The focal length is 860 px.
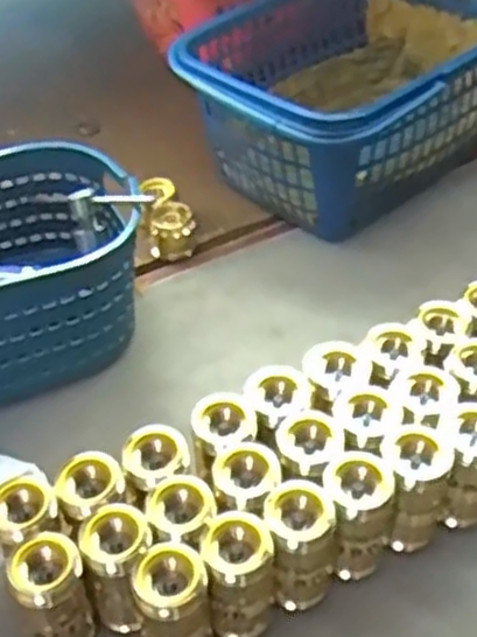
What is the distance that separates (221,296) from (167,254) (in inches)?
2.53

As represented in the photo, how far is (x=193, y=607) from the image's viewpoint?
0.362 meters

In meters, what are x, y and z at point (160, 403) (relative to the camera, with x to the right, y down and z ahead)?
(-0.047, 0.051, 0.518)

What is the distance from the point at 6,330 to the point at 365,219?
26.2cm

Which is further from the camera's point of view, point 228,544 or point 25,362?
point 25,362

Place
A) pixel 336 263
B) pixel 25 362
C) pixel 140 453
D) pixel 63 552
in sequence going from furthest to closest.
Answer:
pixel 336 263
pixel 25 362
pixel 140 453
pixel 63 552

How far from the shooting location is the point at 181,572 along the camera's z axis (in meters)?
0.370

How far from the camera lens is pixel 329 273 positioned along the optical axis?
0.579m

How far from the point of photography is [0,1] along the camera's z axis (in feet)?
2.040

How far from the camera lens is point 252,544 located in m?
0.378

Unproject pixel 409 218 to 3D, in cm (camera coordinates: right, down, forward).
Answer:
(11.8, -6.9, 59.9)

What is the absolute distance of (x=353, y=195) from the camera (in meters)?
0.566

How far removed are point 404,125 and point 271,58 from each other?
6.94 inches

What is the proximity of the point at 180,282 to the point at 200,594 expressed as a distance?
0.262 meters

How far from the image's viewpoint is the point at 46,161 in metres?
0.547

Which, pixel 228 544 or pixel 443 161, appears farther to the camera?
pixel 443 161

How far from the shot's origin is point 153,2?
685 mm

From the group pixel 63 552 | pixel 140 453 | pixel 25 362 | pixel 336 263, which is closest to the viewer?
pixel 63 552

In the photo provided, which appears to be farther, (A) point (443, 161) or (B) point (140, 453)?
(A) point (443, 161)

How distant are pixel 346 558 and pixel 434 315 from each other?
13.9 cm

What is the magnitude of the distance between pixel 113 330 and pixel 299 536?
0.590ft

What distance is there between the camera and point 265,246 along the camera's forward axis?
59.7cm

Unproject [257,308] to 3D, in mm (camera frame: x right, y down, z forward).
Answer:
(12, -7, 553)
